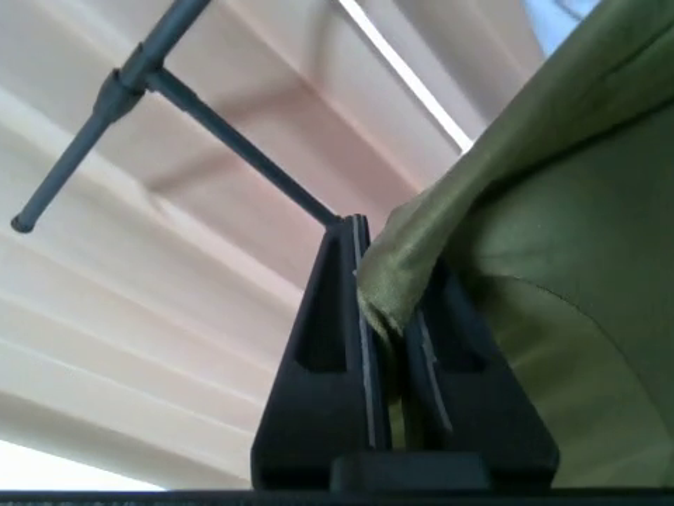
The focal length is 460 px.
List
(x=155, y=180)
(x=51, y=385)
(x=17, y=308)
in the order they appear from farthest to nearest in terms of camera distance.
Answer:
(x=51, y=385) → (x=17, y=308) → (x=155, y=180)

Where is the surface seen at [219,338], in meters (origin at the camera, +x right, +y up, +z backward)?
(-0.259, -0.186, -1.011)

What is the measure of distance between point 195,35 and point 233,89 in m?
0.077

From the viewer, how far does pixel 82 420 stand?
118.7 centimetres

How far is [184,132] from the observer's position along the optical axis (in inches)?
27.09

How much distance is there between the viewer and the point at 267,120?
654mm

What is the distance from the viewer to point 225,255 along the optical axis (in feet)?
2.769

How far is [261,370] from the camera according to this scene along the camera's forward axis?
3.662 ft

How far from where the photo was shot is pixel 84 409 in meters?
1.154

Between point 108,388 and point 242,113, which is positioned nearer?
point 242,113

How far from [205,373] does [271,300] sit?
0.950ft

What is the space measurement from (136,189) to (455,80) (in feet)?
1.608

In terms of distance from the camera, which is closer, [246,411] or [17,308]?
[17,308]

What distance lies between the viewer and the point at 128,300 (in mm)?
914

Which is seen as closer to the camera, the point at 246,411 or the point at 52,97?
the point at 52,97

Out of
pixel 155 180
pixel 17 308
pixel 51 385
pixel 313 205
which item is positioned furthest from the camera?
pixel 51 385

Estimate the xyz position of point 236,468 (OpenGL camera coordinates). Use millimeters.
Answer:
(-326, -692, -1479)

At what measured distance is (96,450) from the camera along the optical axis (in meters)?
1.278

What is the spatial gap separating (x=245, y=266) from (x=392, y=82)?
17.01 inches

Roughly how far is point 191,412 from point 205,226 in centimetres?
67.8

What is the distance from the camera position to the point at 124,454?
1.322 metres

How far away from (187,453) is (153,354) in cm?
49.8

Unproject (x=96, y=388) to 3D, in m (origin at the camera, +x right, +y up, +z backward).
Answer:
(-0.578, -0.324, -1.101)
